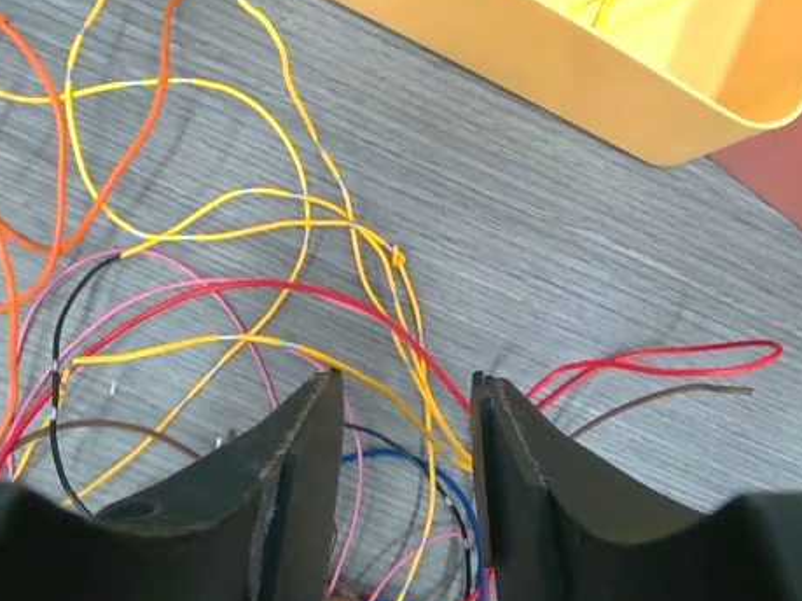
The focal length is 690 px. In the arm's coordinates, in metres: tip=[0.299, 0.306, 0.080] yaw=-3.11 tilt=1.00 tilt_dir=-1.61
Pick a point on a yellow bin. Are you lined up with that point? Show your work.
Yellow bin: pixel (584, 0)
Spot straight below the gripper: (389, 395)
Offset right in the image ≈ 0.061 m
Offset up in the image ≈ 0.129 m
Image right, in the arm's axes = (cos(yaw), sin(yaw)) = (cos(-3.11), sin(-3.11)) = (-1.000, -0.032)
Image up, in the arm's axes = (-sin(yaw), cos(yaw)) = (0.032, -1.000)
Move = offset right × image right + offset up × image up = 0.061 × (-1.000, -0.032) + 0.129 × (0.032, -1.000) = (-0.057, -0.131) m
Target = tip + move = (0.299, 0.306) + (-0.057, -0.131) = (0.242, 0.175) m
Length of the move = √((-0.057)² + (-0.131)²) = 0.143 m
Lined up (within 0.02 m)? 0.143 ≥ 0.02, so no
